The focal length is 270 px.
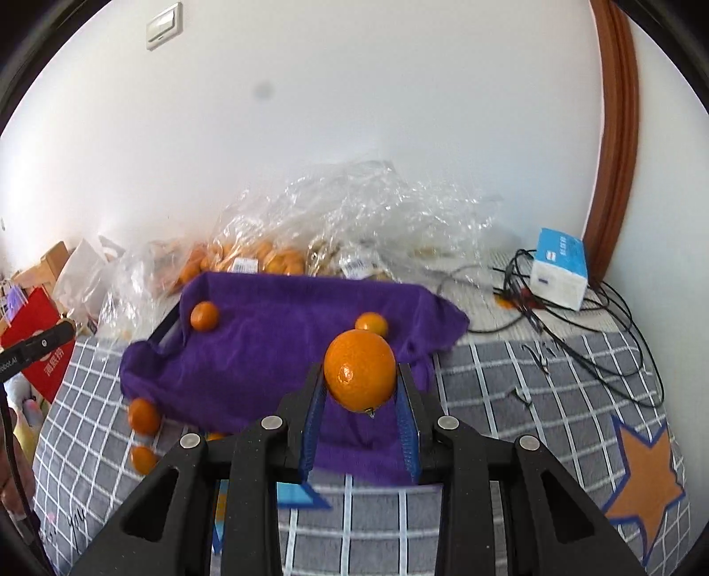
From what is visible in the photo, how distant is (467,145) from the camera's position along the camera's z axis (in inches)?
13.91

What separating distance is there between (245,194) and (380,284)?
0.796 ft

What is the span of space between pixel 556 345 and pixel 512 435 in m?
0.142

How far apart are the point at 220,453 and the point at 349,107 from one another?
433 millimetres

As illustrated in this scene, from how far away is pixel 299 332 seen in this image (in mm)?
311

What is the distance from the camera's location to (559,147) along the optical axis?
12.57 inches

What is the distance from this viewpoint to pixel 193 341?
304 mm

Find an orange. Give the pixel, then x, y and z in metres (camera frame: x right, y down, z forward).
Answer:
(360, 375), at (0.000, 0.028, 0.102)

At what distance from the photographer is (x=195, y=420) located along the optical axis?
20.7 centimetres

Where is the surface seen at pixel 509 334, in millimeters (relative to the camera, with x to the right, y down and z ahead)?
(177, 39, 287)

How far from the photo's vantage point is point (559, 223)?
0.403 m

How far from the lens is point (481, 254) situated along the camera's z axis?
1.206ft

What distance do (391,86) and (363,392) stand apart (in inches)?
16.21

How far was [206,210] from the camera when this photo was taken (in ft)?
1.473

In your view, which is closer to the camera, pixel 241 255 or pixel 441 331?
pixel 441 331

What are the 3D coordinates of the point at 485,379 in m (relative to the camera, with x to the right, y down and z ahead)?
(0.124, 0.078, 0.243)

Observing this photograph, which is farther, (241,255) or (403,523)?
(241,255)

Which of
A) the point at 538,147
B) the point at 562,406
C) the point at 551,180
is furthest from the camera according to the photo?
the point at 551,180
